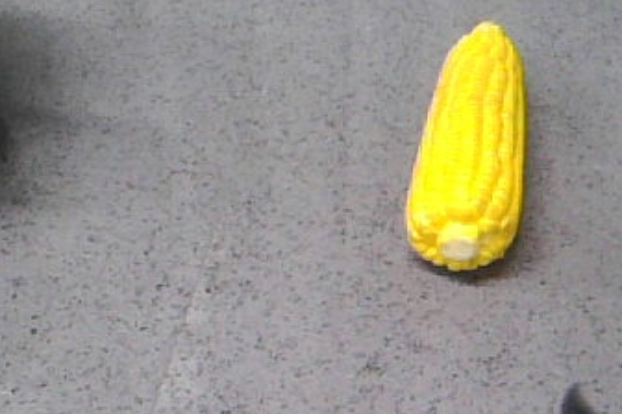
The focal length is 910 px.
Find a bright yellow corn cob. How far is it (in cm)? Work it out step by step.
Position in the image: (467, 176)
Edges: (423, 136), (525, 156)
Apparent size = √((525 - 423)² + (156 - 136)²) = 104 px
Actual size ≈ 4.8 cm
Depth = focal length × actual size / apparent size = 910 × 4.8 / 104 = 42.0 cm
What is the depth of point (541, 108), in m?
0.507
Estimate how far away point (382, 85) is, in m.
0.521
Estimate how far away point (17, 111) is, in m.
0.498
